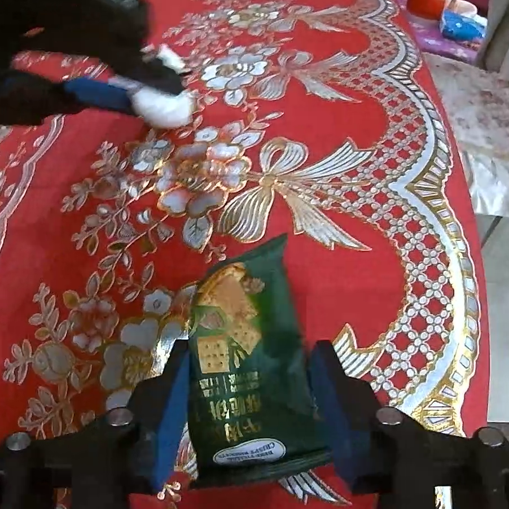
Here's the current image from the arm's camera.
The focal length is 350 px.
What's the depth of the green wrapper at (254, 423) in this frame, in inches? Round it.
About 4 inches
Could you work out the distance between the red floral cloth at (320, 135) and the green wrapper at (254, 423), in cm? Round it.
About 15 centimeters
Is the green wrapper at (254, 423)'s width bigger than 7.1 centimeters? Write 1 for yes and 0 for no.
0
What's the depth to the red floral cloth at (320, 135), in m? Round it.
About 0.18 meters
